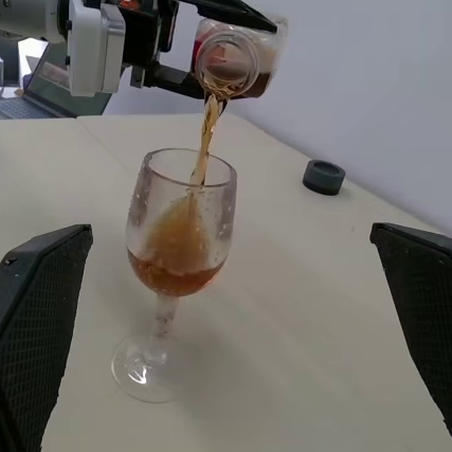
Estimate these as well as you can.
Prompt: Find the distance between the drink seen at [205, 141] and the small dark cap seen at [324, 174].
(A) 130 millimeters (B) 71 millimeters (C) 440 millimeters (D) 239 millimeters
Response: (C)

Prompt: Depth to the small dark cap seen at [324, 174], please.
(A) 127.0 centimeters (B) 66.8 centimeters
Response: (B)

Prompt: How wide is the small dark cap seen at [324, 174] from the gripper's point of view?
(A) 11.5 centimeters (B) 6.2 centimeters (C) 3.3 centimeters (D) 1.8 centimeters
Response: (B)

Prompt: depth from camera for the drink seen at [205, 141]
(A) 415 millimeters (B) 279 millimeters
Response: (B)

